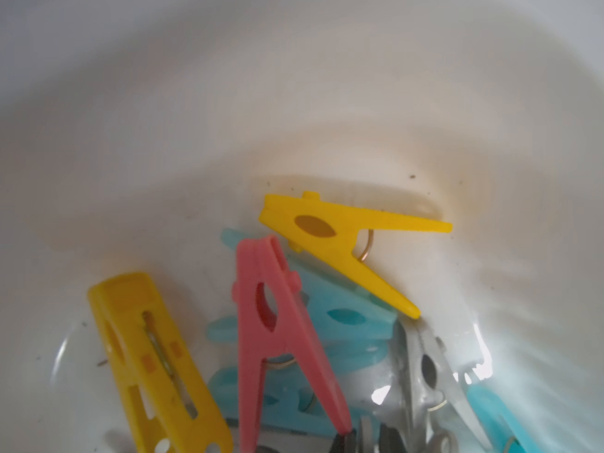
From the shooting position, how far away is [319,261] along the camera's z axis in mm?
99

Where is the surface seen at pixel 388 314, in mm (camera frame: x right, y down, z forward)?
(28, 27, 96)

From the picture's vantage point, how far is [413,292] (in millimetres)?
104

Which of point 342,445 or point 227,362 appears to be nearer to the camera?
point 342,445

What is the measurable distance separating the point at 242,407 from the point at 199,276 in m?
0.040

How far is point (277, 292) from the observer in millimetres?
88

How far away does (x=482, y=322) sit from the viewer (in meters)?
0.106

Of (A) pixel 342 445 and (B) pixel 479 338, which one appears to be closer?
(A) pixel 342 445

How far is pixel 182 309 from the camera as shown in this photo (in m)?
0.103

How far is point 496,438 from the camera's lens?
0.328 ft

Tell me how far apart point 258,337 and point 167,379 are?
0.096ft

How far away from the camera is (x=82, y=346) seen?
0.104m

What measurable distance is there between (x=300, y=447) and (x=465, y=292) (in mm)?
75

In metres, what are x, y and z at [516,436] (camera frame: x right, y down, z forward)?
(0.077, 0.071, 0.099)

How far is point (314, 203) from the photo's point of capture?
0.093 metres

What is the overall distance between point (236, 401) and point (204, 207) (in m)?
0.059

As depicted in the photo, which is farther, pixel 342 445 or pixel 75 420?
pixel 75 420

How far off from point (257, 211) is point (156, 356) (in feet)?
0.164

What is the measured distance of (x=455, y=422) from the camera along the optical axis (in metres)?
0.098

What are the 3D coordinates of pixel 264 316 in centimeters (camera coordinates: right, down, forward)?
(-1.1, 2.5, 9.3)

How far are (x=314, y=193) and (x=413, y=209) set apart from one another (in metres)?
0.033
